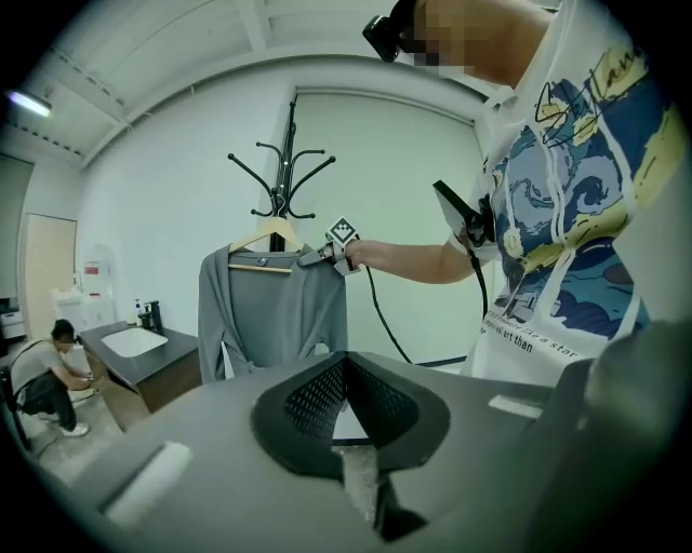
Euclidean the garment @ (271, 308)–the spot at pixel (358, 221) (cm): 67.4
closer: the garment @ (271, 308) or the spot at pixel (358, 221): garment @ (271, 308)
dist the spot at pixel (378, 392) to the spot at pixel (304, 284) (cm): 41.3
closer one (the spot at pixel (220, 245), the spot at pixel (278, 264)): spot at pixel (278, 264)
the spot at pixel (411, 269) distance to camera (cm): 43.0
dist the spot at pixel (220, 245) to the spot at pixel (278, 264) (cm): 51.7
the spot at pixel (282, 301) camera range (cm): 46.7
measured depth of the spot at pixel (304, 284) (cm): 46.0
